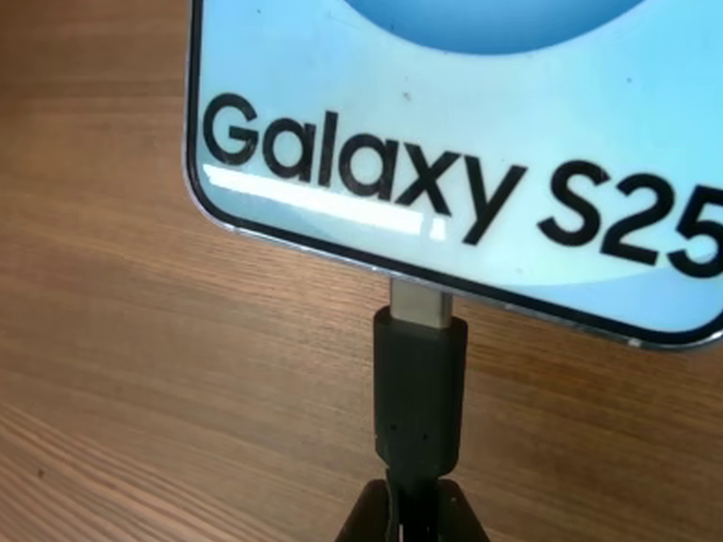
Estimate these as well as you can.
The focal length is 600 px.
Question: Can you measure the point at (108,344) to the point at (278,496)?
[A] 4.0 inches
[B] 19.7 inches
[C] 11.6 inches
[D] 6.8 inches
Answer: D

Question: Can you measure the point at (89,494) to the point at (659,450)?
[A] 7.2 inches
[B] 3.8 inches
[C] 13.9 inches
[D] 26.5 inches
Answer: C

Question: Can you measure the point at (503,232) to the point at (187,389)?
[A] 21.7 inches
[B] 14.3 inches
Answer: B

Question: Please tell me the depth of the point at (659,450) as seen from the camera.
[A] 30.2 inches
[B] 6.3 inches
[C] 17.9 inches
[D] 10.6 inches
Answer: D

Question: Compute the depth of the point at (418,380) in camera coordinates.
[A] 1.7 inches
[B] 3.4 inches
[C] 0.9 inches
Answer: B

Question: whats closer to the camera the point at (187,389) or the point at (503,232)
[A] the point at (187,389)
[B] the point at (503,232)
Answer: B

